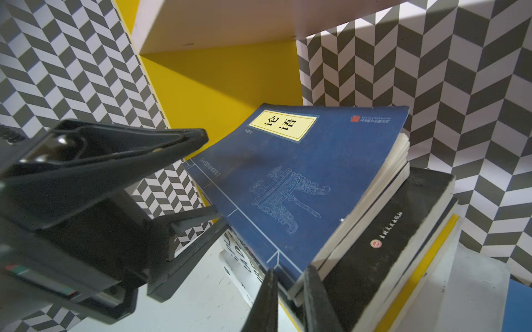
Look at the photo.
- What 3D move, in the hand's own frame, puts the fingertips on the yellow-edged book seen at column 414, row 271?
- 10.2 cm right, 3.2 cm down and 2.6 cm forward
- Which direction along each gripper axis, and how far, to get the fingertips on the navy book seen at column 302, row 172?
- 2.4 cm right, 2.4 cm up and 6.0 cm forward
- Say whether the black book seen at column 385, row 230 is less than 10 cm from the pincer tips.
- yes
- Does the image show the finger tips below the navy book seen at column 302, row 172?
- yes
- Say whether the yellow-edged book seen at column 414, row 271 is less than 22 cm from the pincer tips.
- yes
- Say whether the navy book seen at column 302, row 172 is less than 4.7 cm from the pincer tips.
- no
